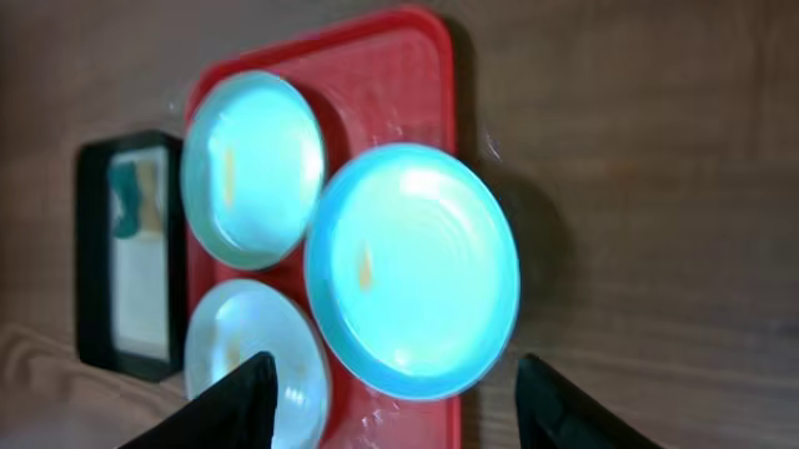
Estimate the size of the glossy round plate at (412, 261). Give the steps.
Physical size ~ 18.5 cm
Edges: (381, 147), (443, 396)
Size in the image = sqrt((443 - 381)**2 + (396 - 147)**2) = 257 px
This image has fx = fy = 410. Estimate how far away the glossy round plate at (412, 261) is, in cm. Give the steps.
Distance = focal length * physical size / size in the image = 410 * 18.5 / 257 = 29.5 cm
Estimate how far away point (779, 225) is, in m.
0.22
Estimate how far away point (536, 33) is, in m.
0.28
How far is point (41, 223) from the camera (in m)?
0.60
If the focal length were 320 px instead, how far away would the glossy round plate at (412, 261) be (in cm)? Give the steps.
Distance = focal length * physical size / size in the image = 320 * 18.5 / 257 = 23.0 cm
